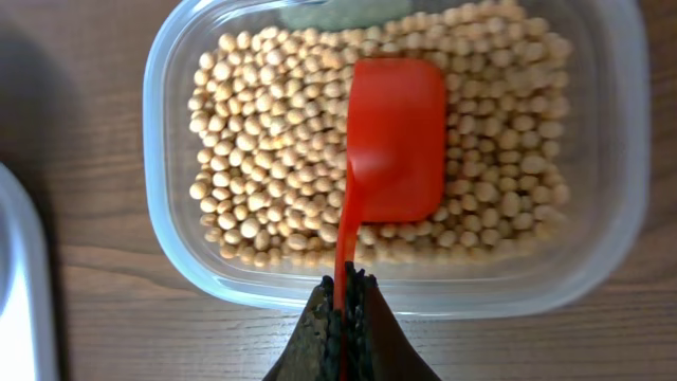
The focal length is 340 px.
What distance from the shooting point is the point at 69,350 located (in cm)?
22.6

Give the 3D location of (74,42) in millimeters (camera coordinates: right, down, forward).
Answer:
(-166, -93, 217)

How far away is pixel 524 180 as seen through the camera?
0.397 ft

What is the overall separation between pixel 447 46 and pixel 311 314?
101 millimetres

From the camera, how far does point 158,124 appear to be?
0.414ft

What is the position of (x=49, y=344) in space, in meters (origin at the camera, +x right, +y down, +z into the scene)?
(-0.181, 0.098, 0.215)

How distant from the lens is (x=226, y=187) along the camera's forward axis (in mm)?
139

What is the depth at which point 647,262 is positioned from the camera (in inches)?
6.22

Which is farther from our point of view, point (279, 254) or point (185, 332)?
point (185, 332)

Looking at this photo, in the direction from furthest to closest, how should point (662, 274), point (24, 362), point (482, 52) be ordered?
point (24, 362), point (662, 274), point (482, 52)

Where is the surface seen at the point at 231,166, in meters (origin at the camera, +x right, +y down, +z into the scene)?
(-0.042, -0.009, 0.140)

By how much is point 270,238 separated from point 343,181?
3.7 cm

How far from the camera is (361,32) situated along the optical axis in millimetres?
130

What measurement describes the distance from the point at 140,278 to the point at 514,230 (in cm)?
21.1

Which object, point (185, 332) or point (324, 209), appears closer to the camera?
point (324, 209)

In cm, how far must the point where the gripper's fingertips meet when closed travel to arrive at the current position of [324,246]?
4.1

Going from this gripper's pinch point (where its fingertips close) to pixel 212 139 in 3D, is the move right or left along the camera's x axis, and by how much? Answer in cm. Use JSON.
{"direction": "left", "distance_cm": 4.9}

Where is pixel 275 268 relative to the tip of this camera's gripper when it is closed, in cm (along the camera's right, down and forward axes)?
(-2.3, -0.4, 3.8)

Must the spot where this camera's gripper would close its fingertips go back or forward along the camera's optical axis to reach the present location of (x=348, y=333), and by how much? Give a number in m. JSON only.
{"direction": "back", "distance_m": 0.022}

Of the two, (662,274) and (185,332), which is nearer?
(662,274)

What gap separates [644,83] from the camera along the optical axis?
0.510ft

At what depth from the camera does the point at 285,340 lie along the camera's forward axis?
0.639 ft

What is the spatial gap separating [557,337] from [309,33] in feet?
0.594

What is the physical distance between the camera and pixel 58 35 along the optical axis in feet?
0.718

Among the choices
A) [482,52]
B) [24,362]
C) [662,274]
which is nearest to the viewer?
[482,52]

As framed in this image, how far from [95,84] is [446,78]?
21.4cm

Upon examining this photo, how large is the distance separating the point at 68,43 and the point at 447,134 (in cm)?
24.3
